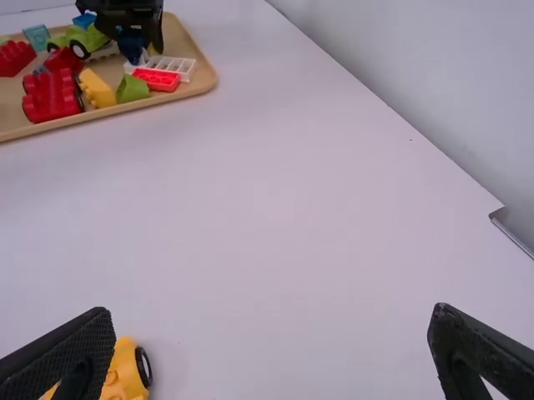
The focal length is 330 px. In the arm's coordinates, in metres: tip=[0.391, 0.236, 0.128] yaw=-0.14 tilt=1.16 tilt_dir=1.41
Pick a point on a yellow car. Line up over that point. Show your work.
Yellow car: at (128, 378)
Where the gripper would land: below the picture
Gap right in the picture ≈ -0.087 m
Gap up in the picture ≈ 0.014 m
Picture right, in the arm's axes = (cos(yaw), sin(yaw)) = (cos(-0.14), sin(-0.14)) = (0.990, -0.140)
Picture up, in the arm's axes = (-sin(yaw), cos(yaw)) = (0.140, 0.990)
Move = gap right × picture right + gap up × picture up = -0.087 × (0.990, -0.140) + 0.014 × (0.140, 0.990) = (-0.084, 0.026) m
Target = tip + move = (0.391, 0.236) + (-0.084, 0.026) = (0.307, 0.262) m
Length of the move = √((-0.084)² + 0.026²) = 0.088 m
Lined up before moving (within 0.02 m)? 0.088 ≥ 0.02, so no
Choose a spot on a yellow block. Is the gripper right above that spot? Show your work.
Yellow block: at (97, 91)
Where the gripper would land: below the picture
Gap right in the picture ≈ -0.208 m
Gap up in the picture ≈ 0.331 m
Picture right, in the arm's axes = (cos(yaw), sin(yaw)) = (cos(-0.14), sin(-0.14)) = (0.990, -0.140)
Picture up, in the arm's axes = (-sin(yaw), cos(yaw)) = (0.140, 0.990)
Move = gap right × picture right + gap up × picture up = -0.208 × (0.990, -0.140) + 0.331 × (0.140, 0.990) = (-0.160, 0.357) m
Target = tip + move = (0.391, 0.236) + (-0.160, 0.357) = (0.231, 0.593) m
Length of the move = √((-0.160)² + 0.357²) = 0.391 m
Lined up (within 0.02 m)? 0.391 ≥ 0.02, so no
